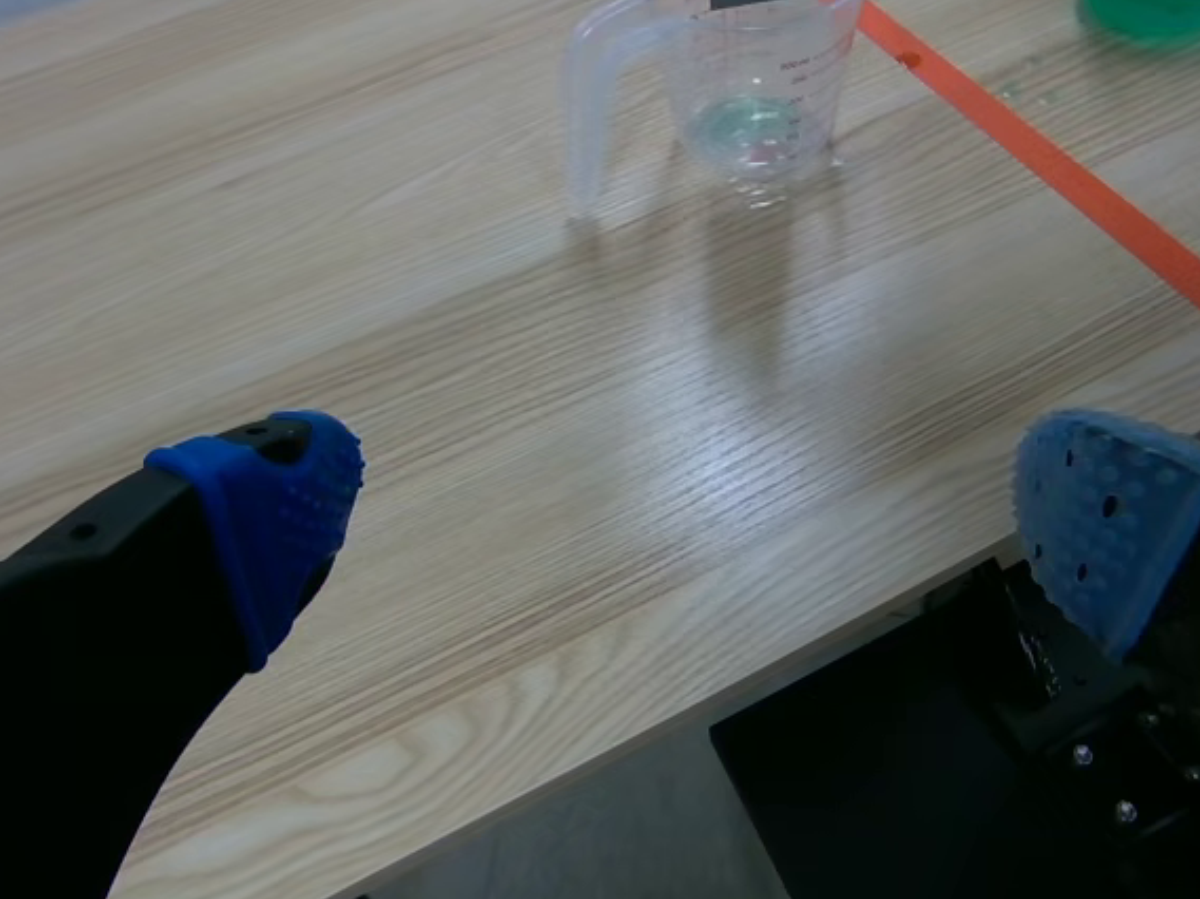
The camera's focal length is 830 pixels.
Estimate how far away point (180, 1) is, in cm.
53.3
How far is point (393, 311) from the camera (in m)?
0.364
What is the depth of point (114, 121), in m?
0.467
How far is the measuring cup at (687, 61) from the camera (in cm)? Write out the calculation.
Real size ≈ 11.2 cm
Endpoints: (566, 68), (846, 53)
Size in the image = √((846 − 566)² + (68 − 53)²) = 280 px
Distance = focal length × real size ÷ size in the image = 830 × 11.2 ÷ 280 = 33.2 cm
